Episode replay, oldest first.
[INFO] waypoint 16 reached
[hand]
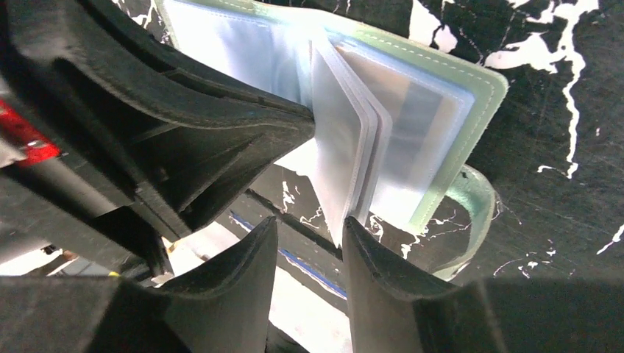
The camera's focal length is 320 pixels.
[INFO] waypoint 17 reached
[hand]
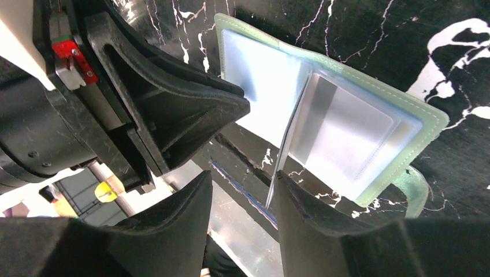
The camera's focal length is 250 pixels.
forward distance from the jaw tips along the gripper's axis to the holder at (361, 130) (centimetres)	2.2
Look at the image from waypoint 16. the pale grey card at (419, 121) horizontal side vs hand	right
